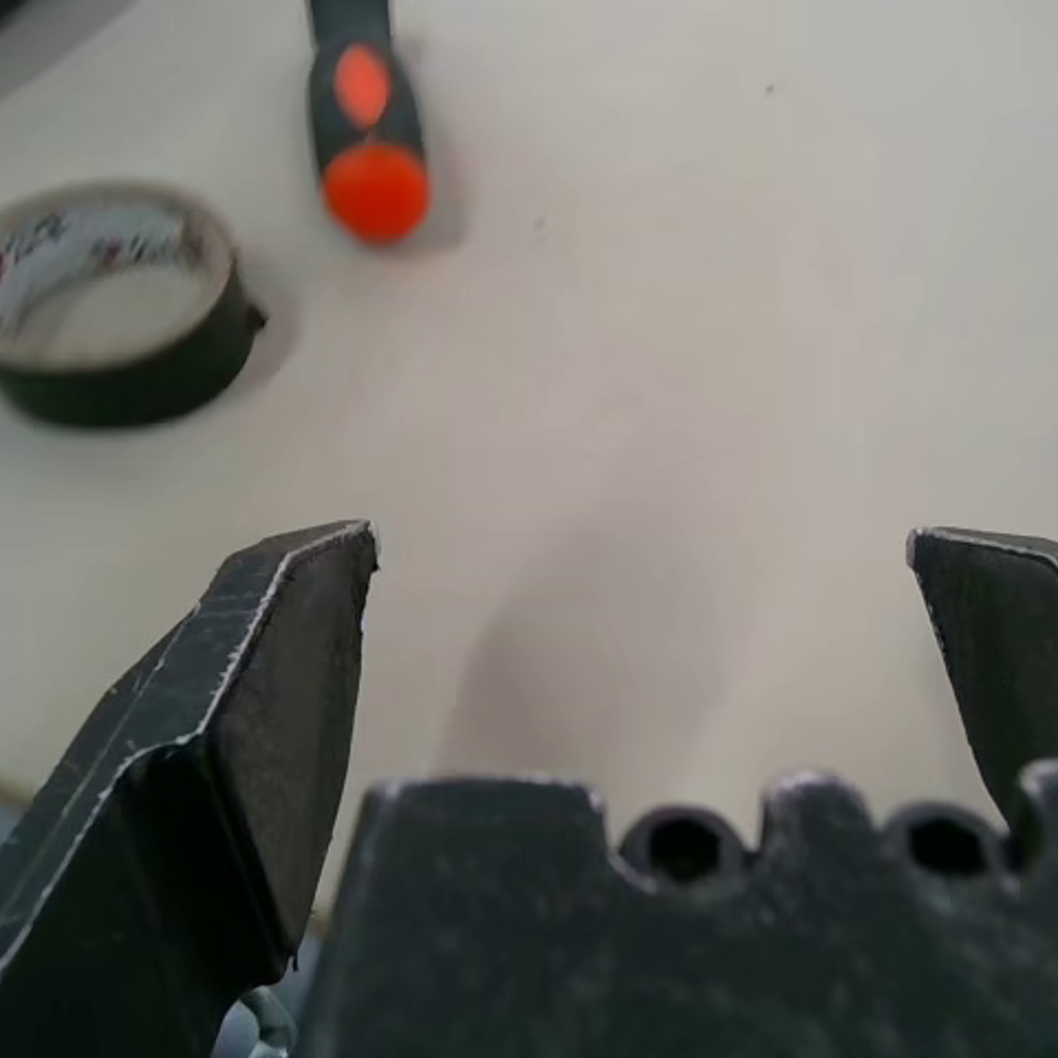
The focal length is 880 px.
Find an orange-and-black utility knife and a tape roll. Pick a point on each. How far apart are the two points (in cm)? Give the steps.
Orange-and-black utility knife: pixel (364, 120), depth ≈ 19.1 cm
Tape roll: pixel (60, 241), depth ≈ 17.3 cm
Difference in the image plane ≈ 6.5 cm
Depth difference = 19.1 − 17.3 = 1.8 cm
Distance = √(difference in the image plane² + depth difference²) = √(6.5² + 1.8²) = 6.7 cm
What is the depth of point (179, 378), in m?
0.161
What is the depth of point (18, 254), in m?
0.169
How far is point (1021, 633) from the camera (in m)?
0.081
